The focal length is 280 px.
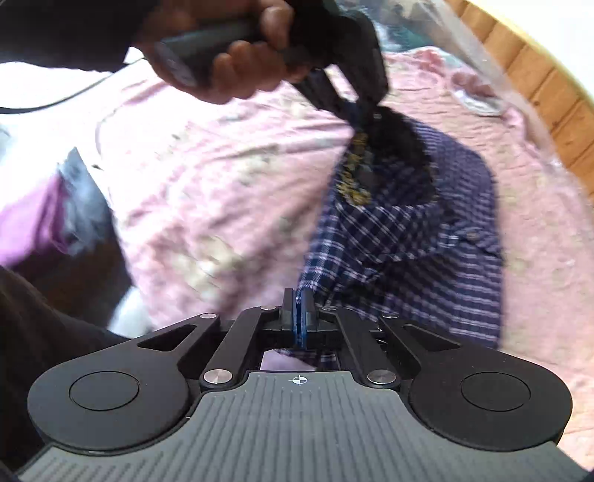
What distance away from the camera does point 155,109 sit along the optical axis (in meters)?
0.315

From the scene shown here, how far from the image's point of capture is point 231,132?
1.033 feet

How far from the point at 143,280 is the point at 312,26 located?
0.828 feet

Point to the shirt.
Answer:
(427, 237)

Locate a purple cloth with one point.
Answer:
(29, 223)

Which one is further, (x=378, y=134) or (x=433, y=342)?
(x=378, y=134)

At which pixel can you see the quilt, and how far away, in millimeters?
(222,193), 275 millimeters

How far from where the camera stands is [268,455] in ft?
0.123

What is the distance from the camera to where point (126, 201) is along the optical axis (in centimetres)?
24.9

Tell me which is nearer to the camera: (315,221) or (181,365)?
(181,365)

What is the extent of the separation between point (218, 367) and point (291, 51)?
196 millimetres

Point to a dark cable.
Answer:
(42,107)

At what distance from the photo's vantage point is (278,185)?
29.3cm

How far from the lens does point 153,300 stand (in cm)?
21.5

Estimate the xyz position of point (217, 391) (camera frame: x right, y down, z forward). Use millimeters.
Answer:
(-19, 33, 54)

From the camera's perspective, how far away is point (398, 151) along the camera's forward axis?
248mm

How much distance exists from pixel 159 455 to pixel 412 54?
70.3cm

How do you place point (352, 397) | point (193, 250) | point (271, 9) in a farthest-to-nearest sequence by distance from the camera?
1. point (193, 250)
2. point (271, 9)
3. point (352, 397)

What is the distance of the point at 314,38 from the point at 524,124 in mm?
544

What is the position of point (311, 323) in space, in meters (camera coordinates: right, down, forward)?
(0.003, 0.029, 0.098)

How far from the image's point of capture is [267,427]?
0.044 meters
